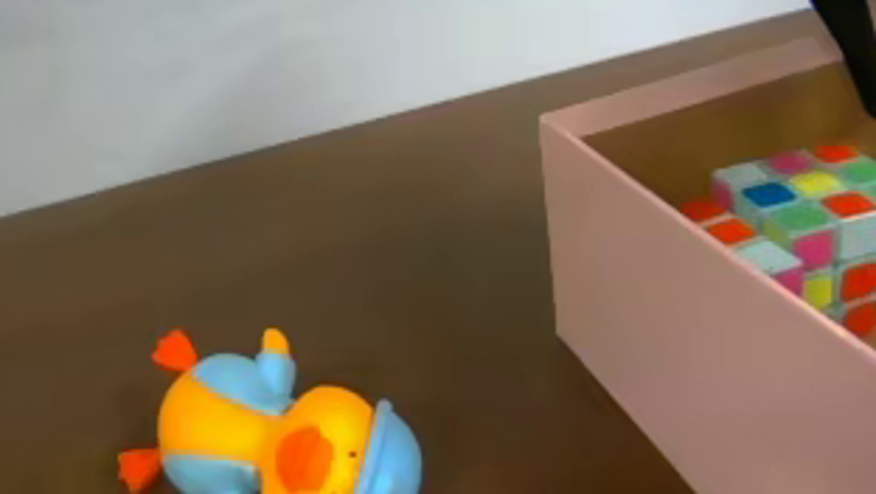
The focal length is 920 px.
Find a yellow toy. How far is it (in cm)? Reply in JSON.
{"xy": [310, 458], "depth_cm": 29.1}
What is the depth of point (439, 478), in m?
0.334
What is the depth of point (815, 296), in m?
0.332
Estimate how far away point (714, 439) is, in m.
0.281
